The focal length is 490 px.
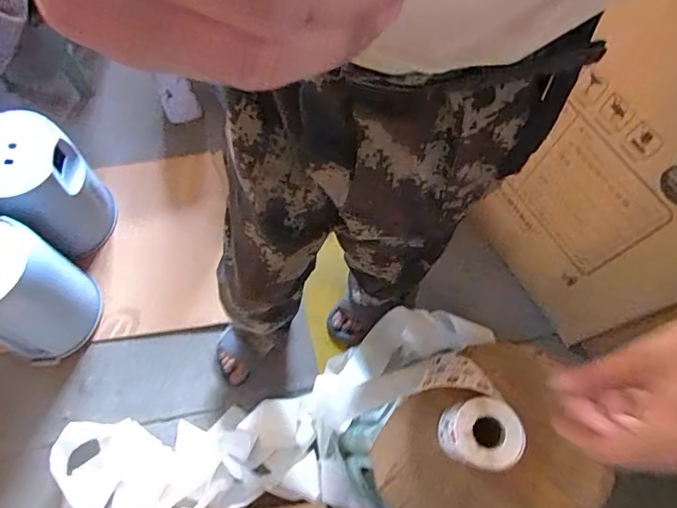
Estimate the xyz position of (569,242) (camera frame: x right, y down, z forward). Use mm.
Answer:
(500, -24, 1121)

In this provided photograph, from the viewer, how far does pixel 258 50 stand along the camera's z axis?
92 millimetres

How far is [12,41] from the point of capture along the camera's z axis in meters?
1.39

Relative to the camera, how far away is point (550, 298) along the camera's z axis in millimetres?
1228

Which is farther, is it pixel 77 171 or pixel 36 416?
pixel 36 416

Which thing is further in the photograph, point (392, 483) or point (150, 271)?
point (150, 271)

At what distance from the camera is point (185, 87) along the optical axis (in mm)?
1395

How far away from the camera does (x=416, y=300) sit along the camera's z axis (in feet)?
4.43

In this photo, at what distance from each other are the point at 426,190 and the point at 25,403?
146.0 cm

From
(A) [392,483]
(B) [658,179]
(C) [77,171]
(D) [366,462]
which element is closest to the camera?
(A) [392,483]

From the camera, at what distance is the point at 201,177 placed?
4.947ft

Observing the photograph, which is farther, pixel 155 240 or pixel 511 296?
pixel 155 240

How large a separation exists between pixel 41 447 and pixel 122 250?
22.31 inches

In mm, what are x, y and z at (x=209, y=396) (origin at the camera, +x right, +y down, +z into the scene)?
(-343, 376, 1267)

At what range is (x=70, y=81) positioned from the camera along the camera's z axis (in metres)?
1.61

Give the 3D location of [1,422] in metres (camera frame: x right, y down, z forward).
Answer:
(-0.999, 0.498, 1.363)

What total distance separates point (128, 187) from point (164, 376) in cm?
59.0

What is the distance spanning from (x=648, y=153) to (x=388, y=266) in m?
0.45

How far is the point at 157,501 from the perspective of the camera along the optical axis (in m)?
1.13

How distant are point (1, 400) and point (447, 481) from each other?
1.32m

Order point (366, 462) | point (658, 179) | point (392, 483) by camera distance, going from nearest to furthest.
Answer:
1. point (392, 483)
2. point (658, 179)
3. point (366, 462)

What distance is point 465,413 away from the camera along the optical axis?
2.243 feet

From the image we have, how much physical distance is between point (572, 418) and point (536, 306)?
1002 millimetres
